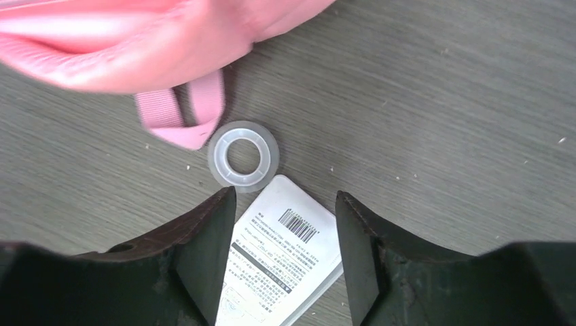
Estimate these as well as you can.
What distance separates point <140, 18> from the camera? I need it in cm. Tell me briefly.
Point <140, 18> sits 13.1 cm from the camera.
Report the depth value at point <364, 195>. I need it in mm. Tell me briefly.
Looking through the camera, point <364, 195> is about 205 mm away.
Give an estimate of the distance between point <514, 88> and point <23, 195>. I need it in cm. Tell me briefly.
A straight line from point <514, 88> to point <23, 195> would be 36.9 cm long.
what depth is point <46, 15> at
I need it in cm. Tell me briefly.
The camera sees point <46, 15> at a depth of 13.9 cm.
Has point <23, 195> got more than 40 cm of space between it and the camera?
no
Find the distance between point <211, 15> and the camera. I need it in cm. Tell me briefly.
The camera is separated from point <211, 15> by 12.0 cm.
